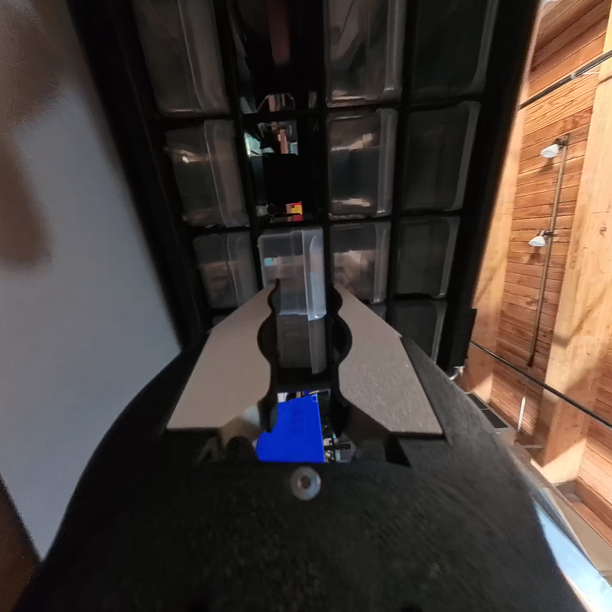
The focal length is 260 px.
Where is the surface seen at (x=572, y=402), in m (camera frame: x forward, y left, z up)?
(2.045, -2.123, -0.770)

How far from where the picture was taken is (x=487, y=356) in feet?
12.105

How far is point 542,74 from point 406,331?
4143 mm

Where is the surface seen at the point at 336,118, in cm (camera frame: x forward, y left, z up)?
(14.5, -1.7, 10.6)

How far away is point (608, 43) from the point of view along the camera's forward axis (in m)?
1.738

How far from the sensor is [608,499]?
2.401m

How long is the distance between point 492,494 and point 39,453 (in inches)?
5.17

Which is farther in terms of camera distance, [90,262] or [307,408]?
[307,408]

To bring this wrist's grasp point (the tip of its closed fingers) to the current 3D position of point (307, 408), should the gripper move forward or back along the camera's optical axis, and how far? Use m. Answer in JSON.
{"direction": "forward", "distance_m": 0.309}

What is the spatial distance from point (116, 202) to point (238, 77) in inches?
3.69

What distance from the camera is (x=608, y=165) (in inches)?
75.74

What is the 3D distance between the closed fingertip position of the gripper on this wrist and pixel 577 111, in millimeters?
3771

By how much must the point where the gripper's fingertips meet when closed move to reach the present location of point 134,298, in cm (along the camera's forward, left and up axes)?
(-1.3, 9.3, -1.0)

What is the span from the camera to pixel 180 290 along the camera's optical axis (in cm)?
17.0

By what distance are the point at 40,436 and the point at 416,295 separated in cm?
20.8

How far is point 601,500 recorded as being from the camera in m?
2.458

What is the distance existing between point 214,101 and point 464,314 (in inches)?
8.03

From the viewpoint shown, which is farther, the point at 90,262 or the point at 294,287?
the point at 294,287

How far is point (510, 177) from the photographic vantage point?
304.2 centimetres

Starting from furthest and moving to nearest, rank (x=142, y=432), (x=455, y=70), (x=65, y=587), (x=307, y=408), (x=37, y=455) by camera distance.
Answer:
(x=307, y=408)
(x=455, y=70)
(x=37, y=455)
(x=142, y=432)
(x=65, y=587)

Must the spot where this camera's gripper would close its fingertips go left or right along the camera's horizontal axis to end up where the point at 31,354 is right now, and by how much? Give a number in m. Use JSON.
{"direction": "left", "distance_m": 0.092}

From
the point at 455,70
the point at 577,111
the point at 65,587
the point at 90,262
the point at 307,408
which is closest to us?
the point at 65,587

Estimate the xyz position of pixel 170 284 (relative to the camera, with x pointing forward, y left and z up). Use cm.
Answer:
(17.2, 9.1, 1.4)

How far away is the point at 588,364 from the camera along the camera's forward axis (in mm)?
2334

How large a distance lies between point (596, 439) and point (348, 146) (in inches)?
151.75

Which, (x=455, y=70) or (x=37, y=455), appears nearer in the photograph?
(x=37, y=455)

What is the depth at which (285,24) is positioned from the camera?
0.154 m
